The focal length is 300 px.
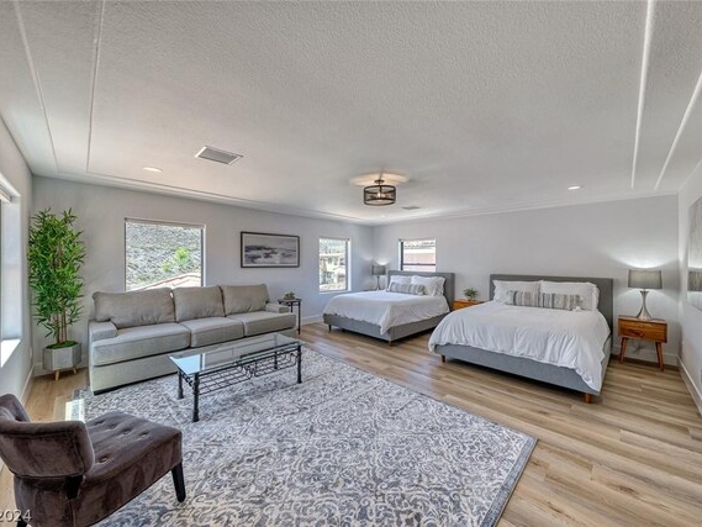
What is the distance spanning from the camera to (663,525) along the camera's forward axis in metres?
1.62

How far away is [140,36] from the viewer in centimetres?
136

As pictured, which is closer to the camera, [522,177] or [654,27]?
[654,27]

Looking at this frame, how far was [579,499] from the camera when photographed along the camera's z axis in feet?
5.92

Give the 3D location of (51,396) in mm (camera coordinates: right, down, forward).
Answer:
(-3024, 1343, 3059)

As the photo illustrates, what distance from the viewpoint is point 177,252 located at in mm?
4729

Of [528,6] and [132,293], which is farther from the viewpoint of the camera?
[132,293]

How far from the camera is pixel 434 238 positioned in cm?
668

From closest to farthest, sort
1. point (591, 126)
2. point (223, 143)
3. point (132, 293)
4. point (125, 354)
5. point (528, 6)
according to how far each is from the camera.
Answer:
point (528, 6) → point (591, 126) → point (223, 143) → point (125, 354) → point (132, 293)

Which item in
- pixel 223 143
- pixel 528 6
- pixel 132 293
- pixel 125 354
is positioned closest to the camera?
pixel 528 6

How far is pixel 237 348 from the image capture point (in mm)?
3418

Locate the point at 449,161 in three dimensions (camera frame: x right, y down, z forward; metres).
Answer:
(0.97, -1.01, 2.99)

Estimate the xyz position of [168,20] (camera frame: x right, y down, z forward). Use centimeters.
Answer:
(-77, -102, 127)

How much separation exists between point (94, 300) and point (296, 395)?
2.91m

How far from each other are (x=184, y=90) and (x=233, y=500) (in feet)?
7.95

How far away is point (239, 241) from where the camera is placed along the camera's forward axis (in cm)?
539

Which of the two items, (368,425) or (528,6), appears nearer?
(528,6)

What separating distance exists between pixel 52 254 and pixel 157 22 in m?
3.31

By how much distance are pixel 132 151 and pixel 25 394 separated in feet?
8.60

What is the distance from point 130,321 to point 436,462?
385cm

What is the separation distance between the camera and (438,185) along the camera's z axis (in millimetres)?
3896

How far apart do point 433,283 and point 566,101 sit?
453 centimetres

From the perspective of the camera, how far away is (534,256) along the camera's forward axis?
17.3ft
